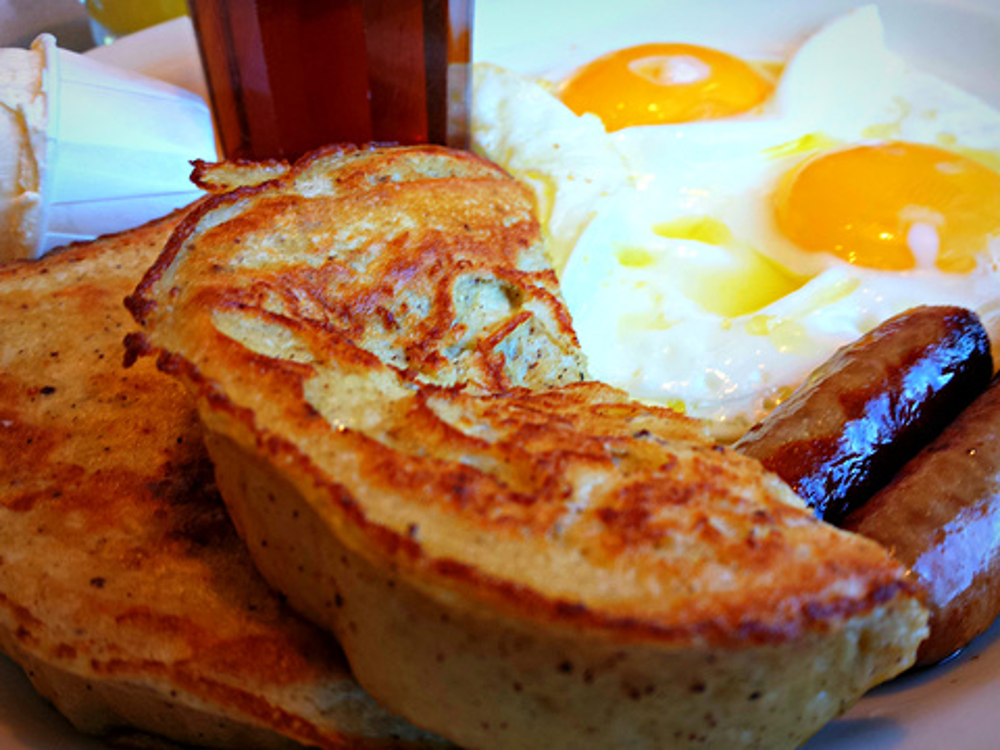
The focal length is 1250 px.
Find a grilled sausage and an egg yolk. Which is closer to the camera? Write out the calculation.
Grilled sausage: at (873, 407), depth ≈ 19.3 cm
Egg yolk: at (663, 86), depth ≈ 29.0 cm
Comparison: 19.3 < 29.0
Answer: grilled sausage
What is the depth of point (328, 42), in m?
0.224
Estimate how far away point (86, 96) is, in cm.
23.1
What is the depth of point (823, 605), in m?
0.146
